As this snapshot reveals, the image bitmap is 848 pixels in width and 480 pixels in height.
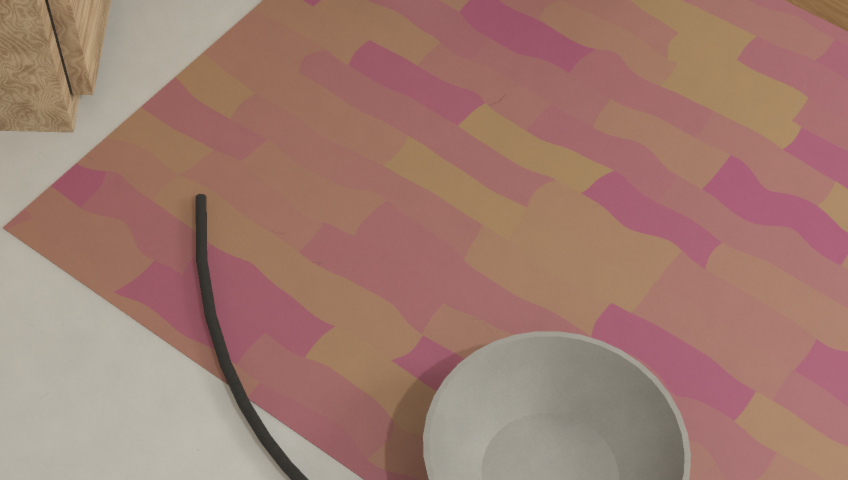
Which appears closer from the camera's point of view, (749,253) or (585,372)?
(585,372)

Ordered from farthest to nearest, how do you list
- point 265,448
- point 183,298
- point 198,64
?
point 198,64, point 183,298, point 265,448

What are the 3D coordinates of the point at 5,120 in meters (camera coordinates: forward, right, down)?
(0.821, -0.246, -0.070)

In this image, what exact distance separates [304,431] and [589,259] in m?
0.190

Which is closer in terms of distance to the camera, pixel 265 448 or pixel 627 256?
pixel 265 448

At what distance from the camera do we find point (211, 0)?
895 mm

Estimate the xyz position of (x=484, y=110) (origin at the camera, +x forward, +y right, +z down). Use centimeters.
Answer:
(84.7, 3.7, -7.9)

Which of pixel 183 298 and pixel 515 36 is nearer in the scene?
pixel 183 298

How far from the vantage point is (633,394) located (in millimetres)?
709

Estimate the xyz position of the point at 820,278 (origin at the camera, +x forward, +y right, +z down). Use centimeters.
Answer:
(78.2, 22.2, 2.2)

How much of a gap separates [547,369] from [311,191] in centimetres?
18.2

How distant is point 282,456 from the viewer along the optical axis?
70.2 centimetres

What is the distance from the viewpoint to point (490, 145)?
83.1 centimetres

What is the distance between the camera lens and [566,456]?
2.327 ft

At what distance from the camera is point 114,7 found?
889mm

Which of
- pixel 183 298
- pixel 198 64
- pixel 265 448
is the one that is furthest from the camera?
pixel 198 64

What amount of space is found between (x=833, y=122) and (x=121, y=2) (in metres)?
0.452

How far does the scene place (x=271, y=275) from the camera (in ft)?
2.536

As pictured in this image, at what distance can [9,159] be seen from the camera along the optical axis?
81.6 centimetres

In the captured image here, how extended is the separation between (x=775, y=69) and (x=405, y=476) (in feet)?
1.191

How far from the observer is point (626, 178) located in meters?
0.819

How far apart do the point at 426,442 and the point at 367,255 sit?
143 mm

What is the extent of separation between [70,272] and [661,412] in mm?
329
